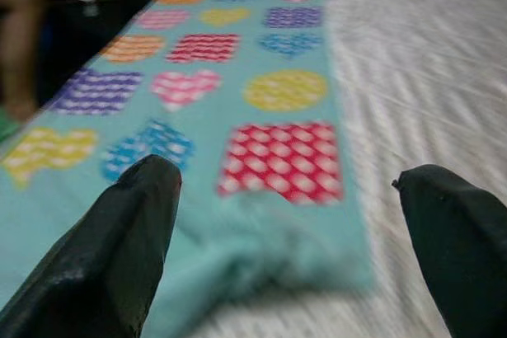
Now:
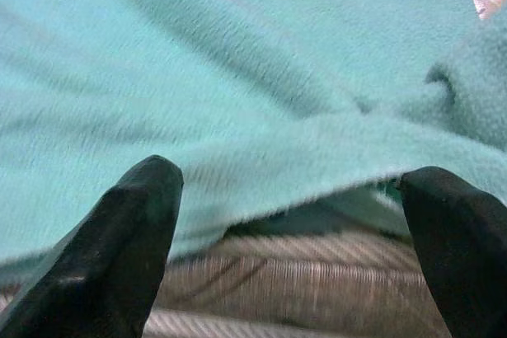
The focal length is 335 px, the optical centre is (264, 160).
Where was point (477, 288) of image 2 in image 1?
on the gripper
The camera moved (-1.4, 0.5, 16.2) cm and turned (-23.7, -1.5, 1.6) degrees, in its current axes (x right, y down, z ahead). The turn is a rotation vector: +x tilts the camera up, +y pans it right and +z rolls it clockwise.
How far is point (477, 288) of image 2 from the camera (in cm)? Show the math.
Match in image 1: it moves with the camera, so can't triangulate
Estimated depth ≈ 6.7 cm
